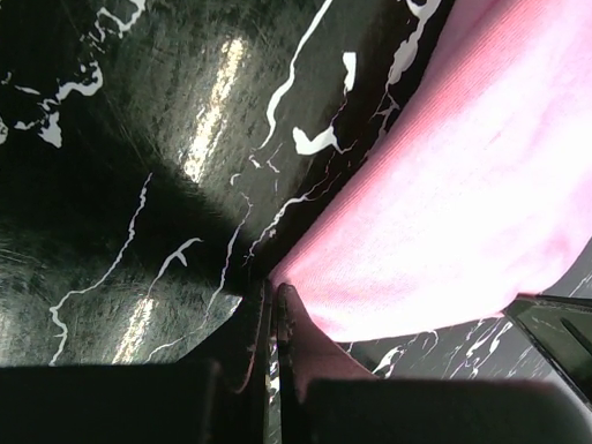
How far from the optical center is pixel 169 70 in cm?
9.1

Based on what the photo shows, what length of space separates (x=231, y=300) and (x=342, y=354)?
66mm

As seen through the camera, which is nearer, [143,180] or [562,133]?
[143,180]

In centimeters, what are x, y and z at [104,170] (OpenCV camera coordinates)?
(-4.1, -1.1, 9.5)

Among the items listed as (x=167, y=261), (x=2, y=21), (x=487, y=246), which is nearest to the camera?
(x=2, y=21)

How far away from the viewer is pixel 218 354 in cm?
8.4

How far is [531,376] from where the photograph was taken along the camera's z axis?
0.601 meters

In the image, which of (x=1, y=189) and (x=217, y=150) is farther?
(x=217, y=150)

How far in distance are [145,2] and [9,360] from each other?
9.1 centimetres

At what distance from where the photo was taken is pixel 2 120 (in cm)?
7.9

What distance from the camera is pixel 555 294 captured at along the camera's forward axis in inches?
16.11

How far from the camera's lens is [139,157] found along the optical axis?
98 mm

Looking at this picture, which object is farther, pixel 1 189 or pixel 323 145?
pixel 323 145

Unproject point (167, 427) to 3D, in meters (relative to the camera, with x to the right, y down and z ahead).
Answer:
(-0.009, 0.015, 0.031)

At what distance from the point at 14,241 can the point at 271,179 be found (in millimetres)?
64

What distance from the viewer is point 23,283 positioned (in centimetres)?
9.9

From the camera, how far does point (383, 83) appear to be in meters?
0.129

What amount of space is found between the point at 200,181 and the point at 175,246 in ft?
0.065

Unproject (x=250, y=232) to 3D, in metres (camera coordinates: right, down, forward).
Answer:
(-0.013, 0.003, 0.132)

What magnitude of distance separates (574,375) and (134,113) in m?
0.309

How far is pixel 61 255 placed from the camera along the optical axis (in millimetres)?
100

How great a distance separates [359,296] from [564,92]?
0.345 ft

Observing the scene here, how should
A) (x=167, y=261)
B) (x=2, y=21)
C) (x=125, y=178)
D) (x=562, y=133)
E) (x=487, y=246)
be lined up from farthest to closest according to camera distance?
(x=487, y=246) > (x=562, y=133) > (x=167, y=261) > (x=125, y=178) > (x=2, y=21)
